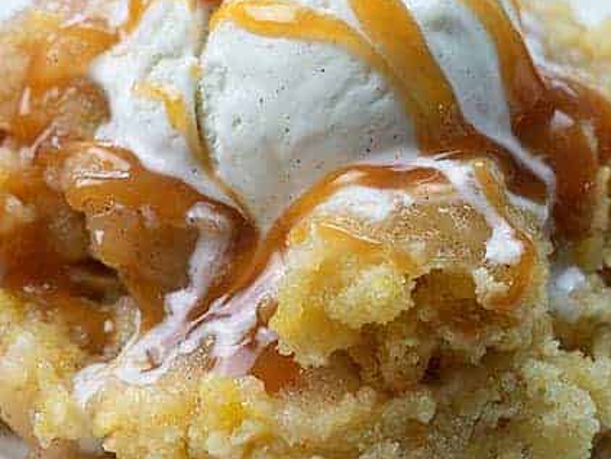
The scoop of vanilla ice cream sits 41.6 cm from the camera.
